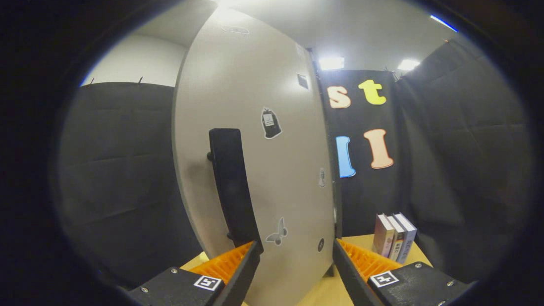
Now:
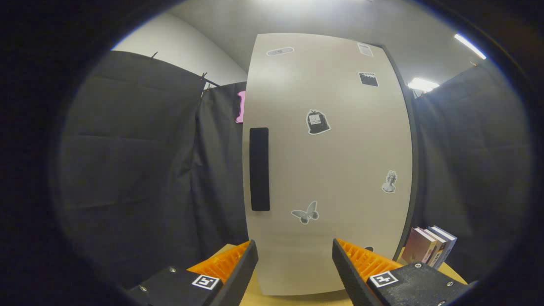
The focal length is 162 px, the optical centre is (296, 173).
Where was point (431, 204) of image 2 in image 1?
[417, 189]
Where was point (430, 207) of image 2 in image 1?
[416, 192]
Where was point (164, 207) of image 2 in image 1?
[176, 207]
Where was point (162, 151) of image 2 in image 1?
[167, 161]
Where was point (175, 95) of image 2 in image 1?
[169, 112]
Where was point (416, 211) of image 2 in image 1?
[403, 196]
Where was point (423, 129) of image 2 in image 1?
[405, 113]
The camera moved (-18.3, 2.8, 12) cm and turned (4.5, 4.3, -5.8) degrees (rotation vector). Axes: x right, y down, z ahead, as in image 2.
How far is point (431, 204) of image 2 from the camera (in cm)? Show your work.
Same point in image 1: (417, 189)
Lens distortion: too large to triangulate
Depth by eye ≈ 79.6 cm
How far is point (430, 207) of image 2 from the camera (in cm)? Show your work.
Same point in image 1: (416, 192)
Lens distortion: too large to triangulate
Depth by eye ≈ 79.7 cm
